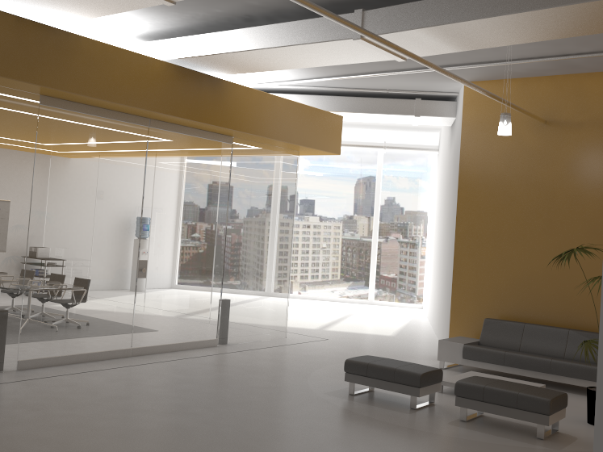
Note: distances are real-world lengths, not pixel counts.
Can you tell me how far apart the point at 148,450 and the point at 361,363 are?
315cm

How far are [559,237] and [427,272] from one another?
8.01 meters

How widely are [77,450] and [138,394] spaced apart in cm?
200

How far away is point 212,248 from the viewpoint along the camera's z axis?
11005mm

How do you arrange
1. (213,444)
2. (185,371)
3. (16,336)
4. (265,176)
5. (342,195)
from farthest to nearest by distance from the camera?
(342,195)
(265,176)
(185,371)
(16,336)
(213,444)

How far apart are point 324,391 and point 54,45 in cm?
508

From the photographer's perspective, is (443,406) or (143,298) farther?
(143,298)

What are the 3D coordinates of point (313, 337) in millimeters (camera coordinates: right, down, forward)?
(215, 1989, 12837)

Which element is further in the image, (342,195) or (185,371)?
(342,195)

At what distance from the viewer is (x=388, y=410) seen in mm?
7843

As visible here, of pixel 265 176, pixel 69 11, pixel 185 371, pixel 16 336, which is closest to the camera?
pixel 69 11

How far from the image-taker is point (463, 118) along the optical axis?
11675mm

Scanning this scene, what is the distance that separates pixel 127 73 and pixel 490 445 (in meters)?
5.97

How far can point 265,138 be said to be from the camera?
11.2m

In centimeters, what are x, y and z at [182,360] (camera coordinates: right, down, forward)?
(-162, 184, 984)

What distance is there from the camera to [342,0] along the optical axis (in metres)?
8.00

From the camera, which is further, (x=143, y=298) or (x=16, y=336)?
(x=143, y=298)

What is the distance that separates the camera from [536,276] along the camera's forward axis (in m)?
10.9

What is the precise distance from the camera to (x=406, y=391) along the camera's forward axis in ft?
26.2

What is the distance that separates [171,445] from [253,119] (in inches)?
234

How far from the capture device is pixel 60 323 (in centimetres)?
891

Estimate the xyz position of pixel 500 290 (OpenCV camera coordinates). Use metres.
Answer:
(3.09, 0.99, 11.18)

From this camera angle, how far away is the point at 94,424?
652 cm
